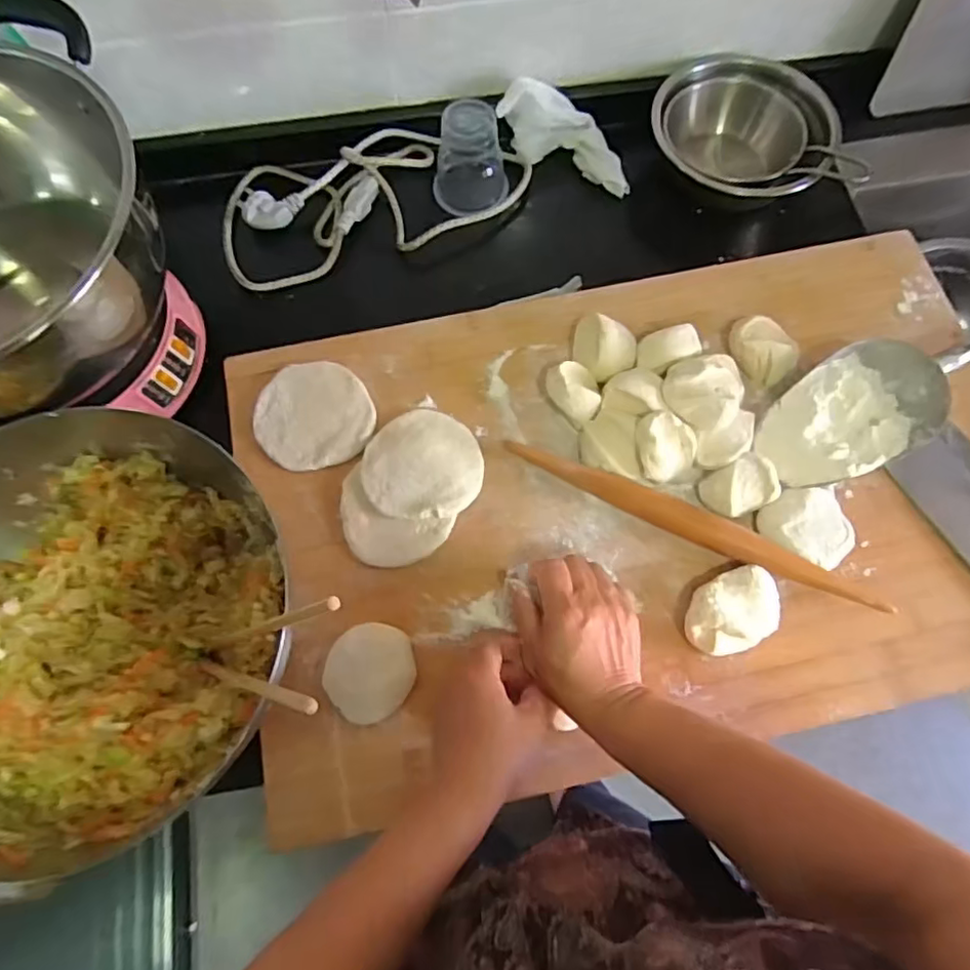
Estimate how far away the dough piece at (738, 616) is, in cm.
46.6
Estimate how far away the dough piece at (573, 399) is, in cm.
51.8
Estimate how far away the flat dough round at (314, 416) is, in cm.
52.9
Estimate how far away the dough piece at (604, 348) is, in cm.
53.1
